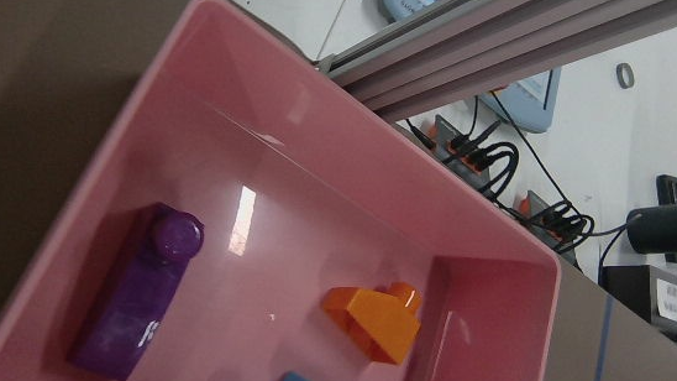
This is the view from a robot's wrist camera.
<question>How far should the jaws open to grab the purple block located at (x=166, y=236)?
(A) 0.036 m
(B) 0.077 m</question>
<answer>A</answer>
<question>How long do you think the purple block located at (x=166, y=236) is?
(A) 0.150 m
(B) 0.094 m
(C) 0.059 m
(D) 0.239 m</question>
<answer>B</answer>
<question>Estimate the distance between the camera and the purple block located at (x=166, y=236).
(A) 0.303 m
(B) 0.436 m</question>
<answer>A</answer>
